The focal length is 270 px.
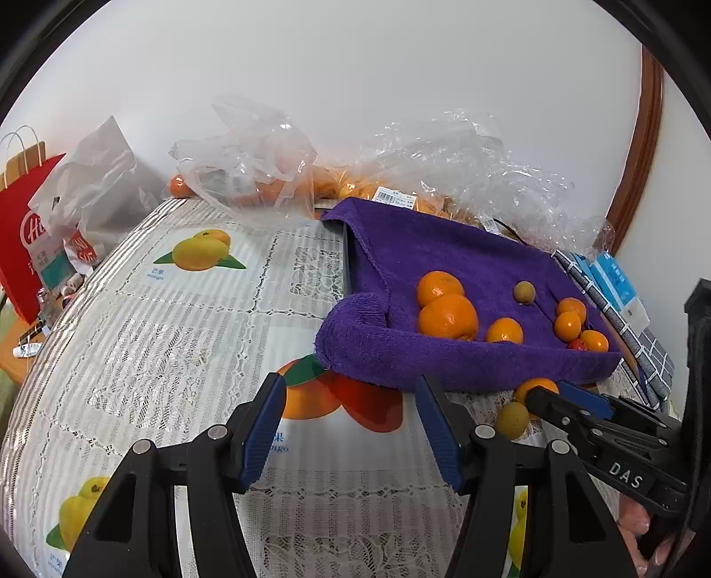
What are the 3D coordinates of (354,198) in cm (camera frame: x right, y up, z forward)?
(0.5, 12.4, 29.2)

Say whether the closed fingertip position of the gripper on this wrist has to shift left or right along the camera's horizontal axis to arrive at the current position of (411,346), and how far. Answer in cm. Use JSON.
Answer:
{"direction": "right", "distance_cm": 3.4}

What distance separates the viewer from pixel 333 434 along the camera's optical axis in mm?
134

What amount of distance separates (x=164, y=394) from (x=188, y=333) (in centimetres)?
4.8

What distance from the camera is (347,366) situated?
0.505 ft

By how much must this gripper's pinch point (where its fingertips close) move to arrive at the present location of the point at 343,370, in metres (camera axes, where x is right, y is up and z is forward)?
(-0.004, -0.001, 0.024)

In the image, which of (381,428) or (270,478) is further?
(381,428)

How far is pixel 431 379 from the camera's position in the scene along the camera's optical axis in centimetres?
10.6

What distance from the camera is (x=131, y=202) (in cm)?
30.5

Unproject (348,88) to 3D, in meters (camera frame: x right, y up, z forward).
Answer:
(-0.003, 0.347, 0.328)

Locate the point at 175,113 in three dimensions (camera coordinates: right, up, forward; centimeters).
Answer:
(-30.8, 34.2, 31.1)

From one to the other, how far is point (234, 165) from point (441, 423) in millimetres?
279

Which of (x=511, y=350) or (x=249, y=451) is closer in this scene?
(x=249, y=451)

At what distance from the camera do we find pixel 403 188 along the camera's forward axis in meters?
0.368

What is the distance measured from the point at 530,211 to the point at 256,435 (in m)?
0.549

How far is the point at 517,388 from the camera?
0.173 meters

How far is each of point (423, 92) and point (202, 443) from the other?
0.503m

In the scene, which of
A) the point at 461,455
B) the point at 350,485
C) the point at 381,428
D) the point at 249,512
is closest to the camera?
the point at 461,455

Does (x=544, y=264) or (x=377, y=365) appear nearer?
(x=377, y=365)

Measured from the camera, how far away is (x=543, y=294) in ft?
0.947

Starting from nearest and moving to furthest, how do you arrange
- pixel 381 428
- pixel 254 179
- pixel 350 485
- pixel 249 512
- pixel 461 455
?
pixel 461 455
pixel 249 512
pixel 350 485
pixel 381 428
pixel 254 179

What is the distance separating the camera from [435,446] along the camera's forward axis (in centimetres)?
8.5

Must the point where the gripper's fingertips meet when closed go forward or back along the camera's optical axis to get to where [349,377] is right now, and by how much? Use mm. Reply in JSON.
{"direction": "forward", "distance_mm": 32}

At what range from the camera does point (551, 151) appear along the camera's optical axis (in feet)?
1.251

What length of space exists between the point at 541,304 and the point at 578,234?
395 millimetres

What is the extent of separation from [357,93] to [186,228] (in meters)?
0.328

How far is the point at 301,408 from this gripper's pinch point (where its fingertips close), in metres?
0.036
